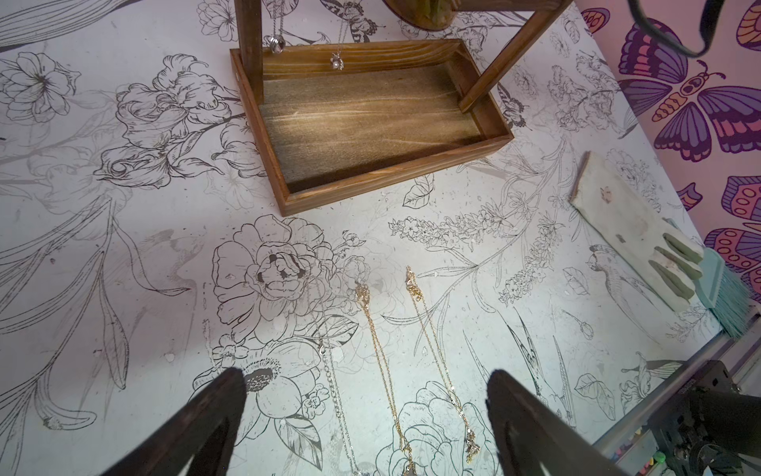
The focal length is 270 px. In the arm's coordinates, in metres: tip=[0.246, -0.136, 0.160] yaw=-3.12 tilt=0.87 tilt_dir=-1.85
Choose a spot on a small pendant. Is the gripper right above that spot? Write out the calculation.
Small pendant: pixel (276, 42)
Spot straight below the gripper: (310, 356)
Offset right in the picture ≈ -0.057 m
Offset up in the picture ≈ 0.245 m
Picture right, in the arm's axes = (cos(yaw), sin(yaw)) = (cos(-3.12), sin(-3.12)) = (-1.000, -0.022)
Picture up, in the arm's axes = (-sin(yaw), cos(yaw)) = (0.022, -1.000)
Move = offset right × picture right + offset up × picture up = -0.057 × (-1.000, -0.022) + 0.245 × (0.022, -1.000) = (0.062, -0.244) m
Goal = tip + move = (0.246, -0.136) + (0.062, -0.244) = (0.308, -0.380) m
Distance to move = √(0.062² + (-0.244)²) = 0.252 m
Lined up (within 0.02 m)? 0.252 ≥ 0.02, so no
